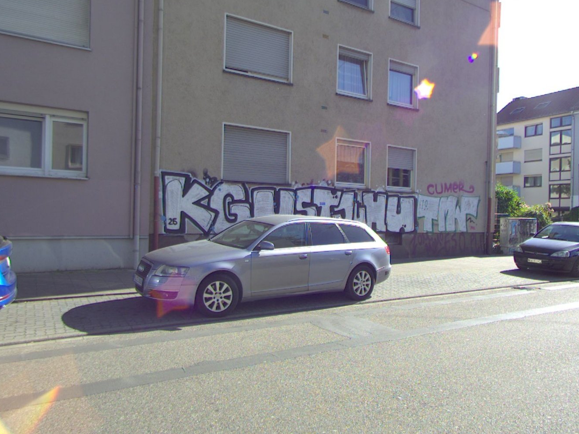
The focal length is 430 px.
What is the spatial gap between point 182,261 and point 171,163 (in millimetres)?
4846

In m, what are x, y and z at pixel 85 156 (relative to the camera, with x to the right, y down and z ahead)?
(-4.51, -1.28, 9.32)

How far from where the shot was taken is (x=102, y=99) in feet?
31.2

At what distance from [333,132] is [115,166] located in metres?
6.38

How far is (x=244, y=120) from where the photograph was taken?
11.4 metres

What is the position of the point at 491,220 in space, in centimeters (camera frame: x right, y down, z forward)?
(932, 17, 2005)

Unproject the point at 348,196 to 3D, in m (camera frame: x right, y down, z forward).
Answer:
(1.84, -0.63, 13.36)

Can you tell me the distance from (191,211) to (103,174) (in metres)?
2.24

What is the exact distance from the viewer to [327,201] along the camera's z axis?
1292 cm

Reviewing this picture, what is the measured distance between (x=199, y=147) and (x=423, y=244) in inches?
344

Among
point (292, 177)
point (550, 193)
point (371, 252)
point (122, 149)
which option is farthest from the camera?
point (550, 193)

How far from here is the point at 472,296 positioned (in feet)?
26.9

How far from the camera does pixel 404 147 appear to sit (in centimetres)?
1477

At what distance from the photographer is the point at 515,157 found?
50.1 m

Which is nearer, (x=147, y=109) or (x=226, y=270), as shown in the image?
(x=226, y=270)

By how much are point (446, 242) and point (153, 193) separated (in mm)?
10827

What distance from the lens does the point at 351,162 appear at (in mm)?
15010

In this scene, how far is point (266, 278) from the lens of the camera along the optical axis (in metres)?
6.79

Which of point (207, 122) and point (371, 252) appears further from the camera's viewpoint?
point (207, 122)

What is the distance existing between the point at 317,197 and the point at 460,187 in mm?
6579

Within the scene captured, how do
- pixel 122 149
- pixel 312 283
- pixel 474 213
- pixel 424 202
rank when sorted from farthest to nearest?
pixel 474 213, pixel 424 202, pixel 122 149, pixel 312 283

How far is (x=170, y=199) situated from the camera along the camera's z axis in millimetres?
10432

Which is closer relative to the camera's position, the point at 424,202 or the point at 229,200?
the point at 229,200
